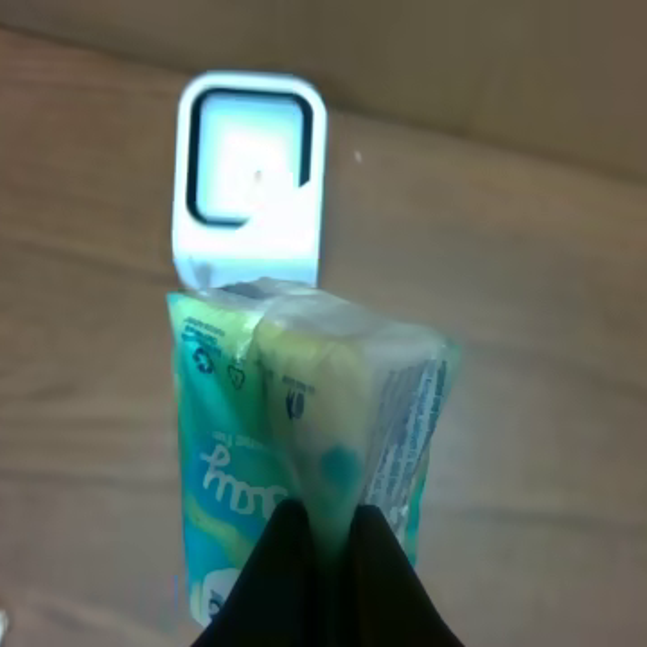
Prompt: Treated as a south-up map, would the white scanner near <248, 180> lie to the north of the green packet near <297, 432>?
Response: no

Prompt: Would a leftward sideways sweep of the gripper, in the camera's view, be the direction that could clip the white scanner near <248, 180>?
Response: yes

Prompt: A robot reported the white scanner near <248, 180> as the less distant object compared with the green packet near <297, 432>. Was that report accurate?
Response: no

